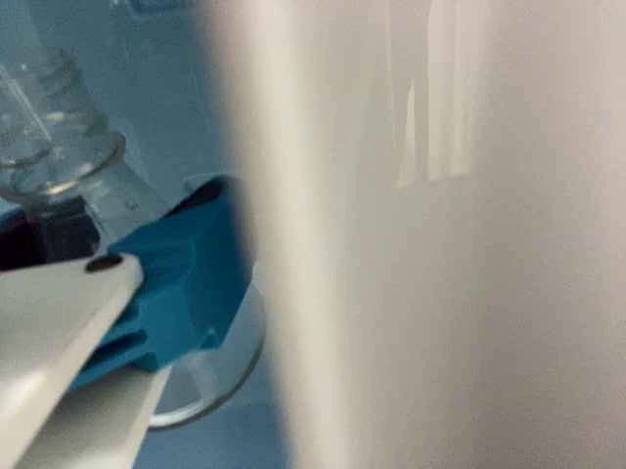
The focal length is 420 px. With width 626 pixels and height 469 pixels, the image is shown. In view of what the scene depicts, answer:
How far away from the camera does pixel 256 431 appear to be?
243 mm

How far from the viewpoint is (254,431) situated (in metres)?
0.243

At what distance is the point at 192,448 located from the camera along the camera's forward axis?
238mm

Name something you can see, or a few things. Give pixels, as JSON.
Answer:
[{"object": "flask", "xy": [49, 147]}]

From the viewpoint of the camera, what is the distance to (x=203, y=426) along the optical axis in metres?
0.246
